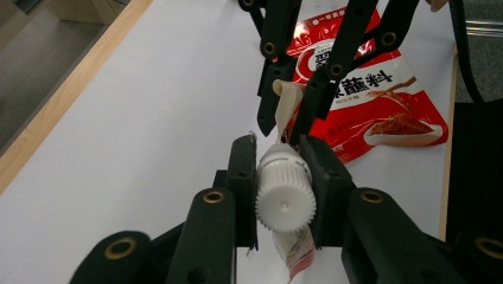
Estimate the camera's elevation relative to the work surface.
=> approximately 262 mm
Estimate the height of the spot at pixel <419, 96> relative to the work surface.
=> approximately 16 mm
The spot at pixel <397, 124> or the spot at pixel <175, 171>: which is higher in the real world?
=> the spot at pixel <397, 124>
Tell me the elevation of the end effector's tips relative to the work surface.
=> approximately 158 mm
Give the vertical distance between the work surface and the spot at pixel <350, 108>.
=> approximately 16 mm
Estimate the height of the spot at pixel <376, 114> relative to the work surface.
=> approximately 25 mm
